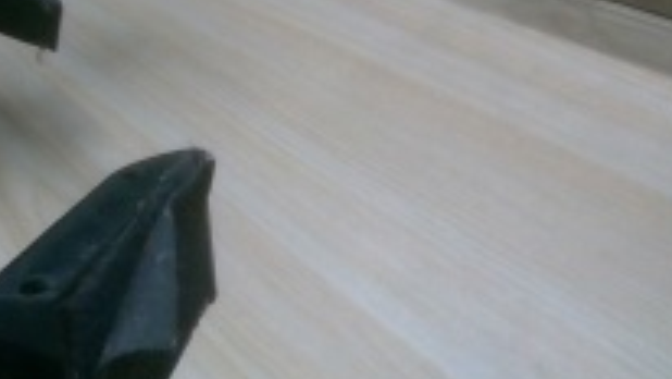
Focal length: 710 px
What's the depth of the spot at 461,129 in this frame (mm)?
Depth: 243 mm.
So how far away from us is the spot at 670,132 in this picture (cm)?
The depth is 21.1 cm.
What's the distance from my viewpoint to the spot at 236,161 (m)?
I'd estimate 0.270 m.
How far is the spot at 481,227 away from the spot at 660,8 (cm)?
Best guess: 10.8 cm.
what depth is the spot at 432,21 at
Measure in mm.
289 mm or so.
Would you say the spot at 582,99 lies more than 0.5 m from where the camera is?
No.
